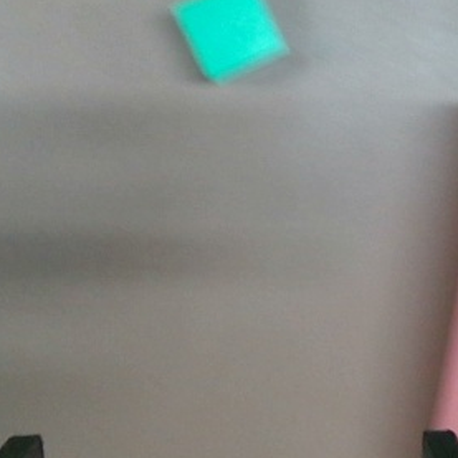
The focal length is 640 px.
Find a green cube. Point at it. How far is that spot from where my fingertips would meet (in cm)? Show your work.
Where the fingertips would meet: at (234, 442), depth ~ 16.4 cm
Green cube: at (227, 23), depth ~ 38.0 cm
Forward = object depth - fingertip depth = 38.0 - 16.4 = 21.6 cm
Right of the fingertips ~ -1.9 cm
Down from the fingertips ~ -17.0 cm
Total distance = sqrt(forward**2 + right**2 + down**2) = sqrt(21.6**2 + (-1.9)**2 + (-17.0)**2) = 27.6 cm
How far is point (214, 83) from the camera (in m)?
0.438
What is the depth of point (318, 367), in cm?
48.0
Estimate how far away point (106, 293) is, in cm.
46.6
